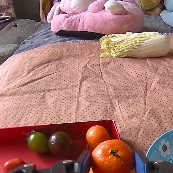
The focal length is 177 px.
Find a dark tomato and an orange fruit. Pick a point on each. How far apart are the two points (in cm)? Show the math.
Dark tomato: pixel (60, 143), depth ~ 22.6 cm
Orange fruit: pixel (96, 134), depth ~ 23.6 cm
Offset across the image ~ 4.9 cm
Depth offset = 23.6 - 22.6 = 1.0 cm
Distance = sqrt(offset across the image**2 + depth offset**2) = sqrt(4.9**2 + 1.0**2) = 5.0 cm
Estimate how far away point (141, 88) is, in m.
0.385
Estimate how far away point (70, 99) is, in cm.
35.3
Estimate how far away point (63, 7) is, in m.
0.609
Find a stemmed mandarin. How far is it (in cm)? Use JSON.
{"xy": [112, 164], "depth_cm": 14.0}
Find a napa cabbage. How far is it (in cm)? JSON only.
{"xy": [137, 45], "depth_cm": 47.1}
